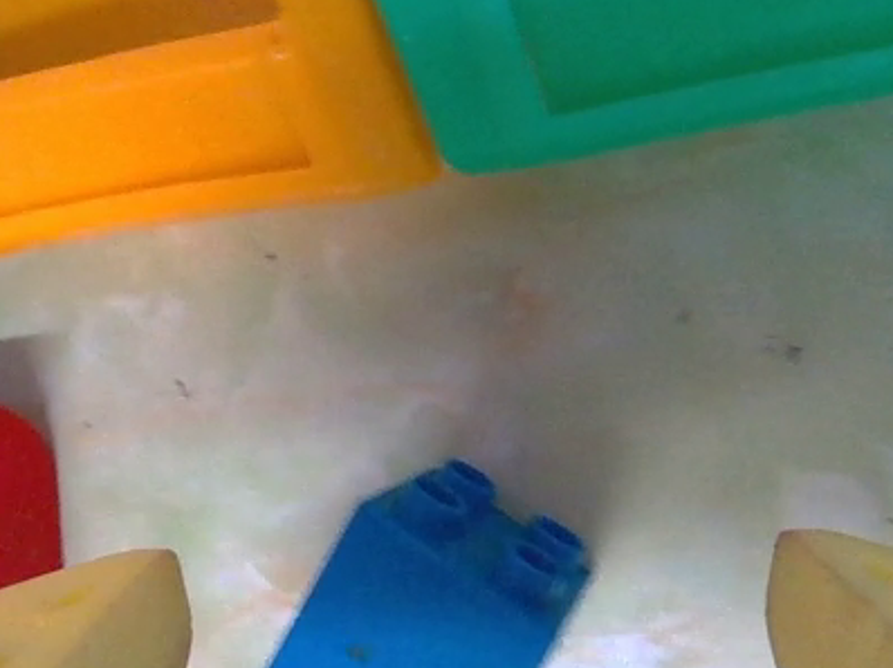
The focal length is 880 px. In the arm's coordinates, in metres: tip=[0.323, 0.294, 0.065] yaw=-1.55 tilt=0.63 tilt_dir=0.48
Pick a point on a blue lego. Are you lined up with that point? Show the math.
Blue lego: at (413, 633)
Where the gripper would land if it went straight down: (564, 511)
Gap right in the picture ≈ -0.015 m
Gap up in the picture ≈ -0.013 m
Picture right, in the arm's axes = (cos(yaw), sin(yaw)) = (cos(-1.55), sin(-1.55)) = (0.021, -1.000)
Picture up, in the arm's axes = (-sin(yaw), cos(yaw)) = (1.000, 0.021)
Move = gap right * picture right + gap up * picture up = -0.015 * (0.021, -1.000) + (-0.013) * (1.000, 0.021) = (-0.013, 0.015) m
New position = tip + move = (0.323, 0.294) + (-0.013, 0.015) = (0.310, 0.309) m
Distance to move = sqrt((-0.013)^2 + 0.015^2) = 0.01985 m
Lined up (within 0.02 m)? 0.01985 < 0.02, so yes
